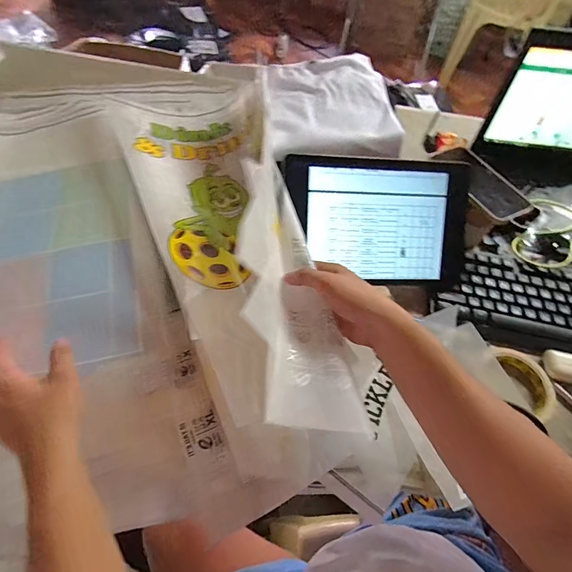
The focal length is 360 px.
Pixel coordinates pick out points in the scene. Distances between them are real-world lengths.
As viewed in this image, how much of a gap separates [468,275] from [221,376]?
1.239ft

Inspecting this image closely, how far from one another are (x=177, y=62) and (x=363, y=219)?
137.0 cm

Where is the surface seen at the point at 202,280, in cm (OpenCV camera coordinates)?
(-10.6, -0.7, 46.3)

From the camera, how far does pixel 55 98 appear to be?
0.72 m

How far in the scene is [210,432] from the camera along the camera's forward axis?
1.306 ft

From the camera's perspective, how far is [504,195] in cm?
51.0

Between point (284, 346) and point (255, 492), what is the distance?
0.496 feet

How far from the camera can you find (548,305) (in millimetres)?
512

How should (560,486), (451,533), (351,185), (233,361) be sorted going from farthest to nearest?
(451,533), (351,185), (233,361), (560,486)

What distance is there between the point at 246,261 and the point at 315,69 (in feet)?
1.51

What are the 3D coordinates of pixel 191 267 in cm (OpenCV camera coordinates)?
(-12.1, -2.3, 46.8)

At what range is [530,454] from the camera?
0.29 m

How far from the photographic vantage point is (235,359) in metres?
0.42

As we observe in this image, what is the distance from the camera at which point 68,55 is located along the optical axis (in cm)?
84.5

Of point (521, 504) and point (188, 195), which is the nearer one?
point (521, 504)

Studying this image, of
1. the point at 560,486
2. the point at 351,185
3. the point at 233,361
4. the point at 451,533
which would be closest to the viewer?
the point at 560,486

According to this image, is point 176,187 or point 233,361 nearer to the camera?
point 233,361

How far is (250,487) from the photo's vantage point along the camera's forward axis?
0.37m

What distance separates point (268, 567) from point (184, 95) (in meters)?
0.87

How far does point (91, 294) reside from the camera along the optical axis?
1.524 ft

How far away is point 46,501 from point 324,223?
0.40 m

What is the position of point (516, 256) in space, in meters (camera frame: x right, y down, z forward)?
(0.358, -0.045, 0.566)
